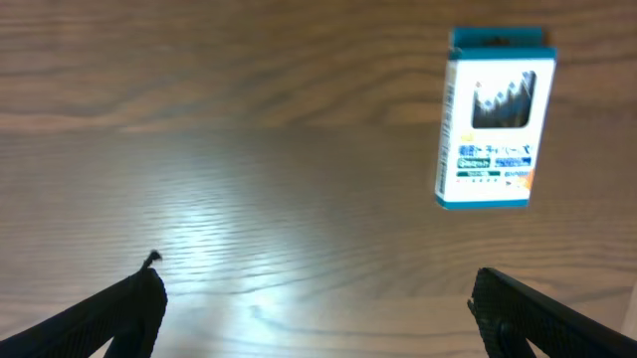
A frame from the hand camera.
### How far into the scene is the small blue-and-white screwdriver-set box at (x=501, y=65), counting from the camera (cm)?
24.5 cm

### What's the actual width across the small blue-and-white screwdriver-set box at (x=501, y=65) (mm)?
79 mm

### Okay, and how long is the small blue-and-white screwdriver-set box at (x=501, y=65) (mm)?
148 mm

